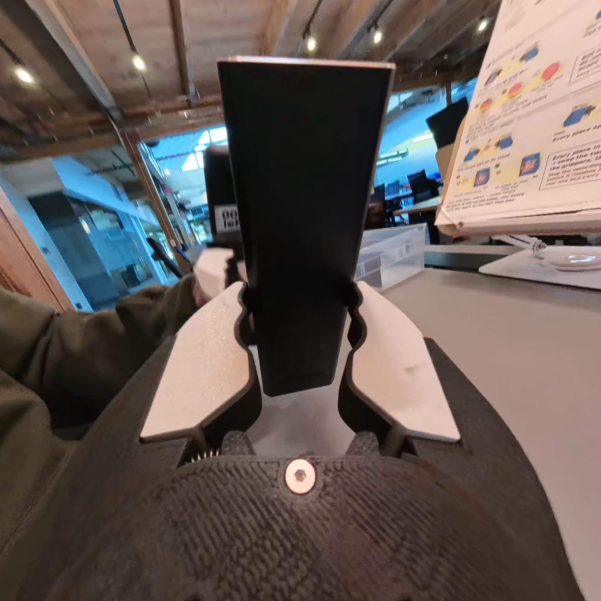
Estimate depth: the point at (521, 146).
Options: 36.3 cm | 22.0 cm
36.3 cm
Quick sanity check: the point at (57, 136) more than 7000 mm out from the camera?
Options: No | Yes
No
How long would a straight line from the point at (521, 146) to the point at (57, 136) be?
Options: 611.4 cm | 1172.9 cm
611.4 cm
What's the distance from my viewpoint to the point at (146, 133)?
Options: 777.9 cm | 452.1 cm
452.1 cm
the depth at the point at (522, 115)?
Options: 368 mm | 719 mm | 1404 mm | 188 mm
368 mm
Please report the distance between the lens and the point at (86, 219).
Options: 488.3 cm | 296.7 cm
488.3 cm
